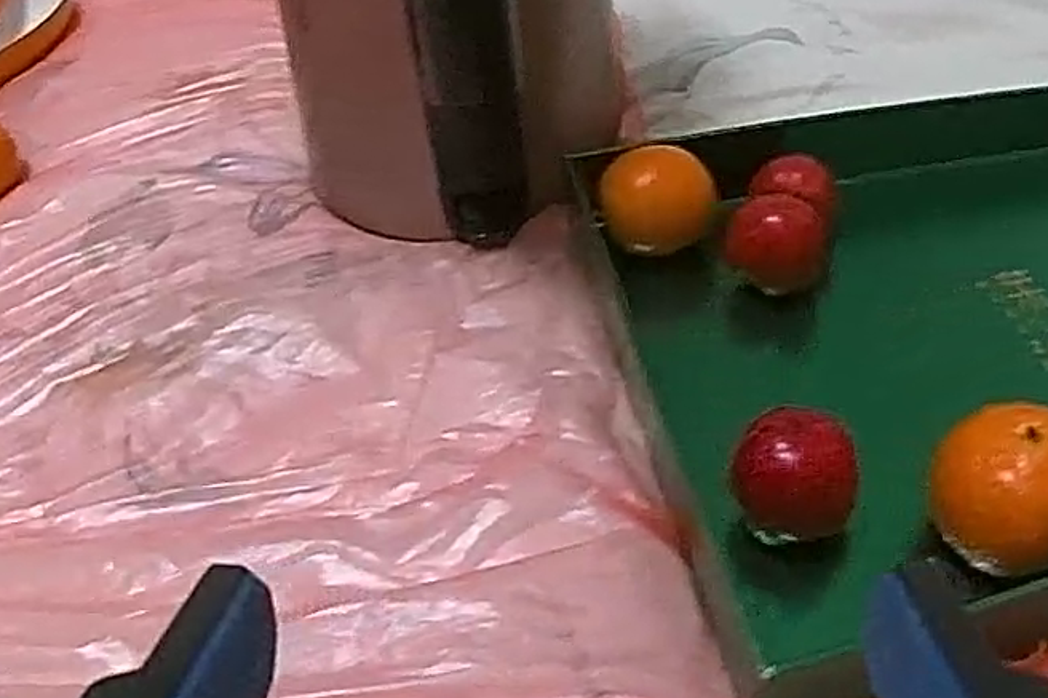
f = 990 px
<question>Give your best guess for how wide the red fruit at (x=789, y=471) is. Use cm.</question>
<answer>Roughly 3.2 cm</answer>
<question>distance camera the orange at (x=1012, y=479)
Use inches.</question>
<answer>Roughly 8.6 in</answer>
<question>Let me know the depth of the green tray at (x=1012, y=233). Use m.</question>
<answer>Roughly 0.347 m</answer>
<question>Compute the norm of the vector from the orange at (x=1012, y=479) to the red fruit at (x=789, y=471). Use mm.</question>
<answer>Roughly 55 mm</answer>
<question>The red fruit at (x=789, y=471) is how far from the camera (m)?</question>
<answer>Roughly 0.235 m</answer>
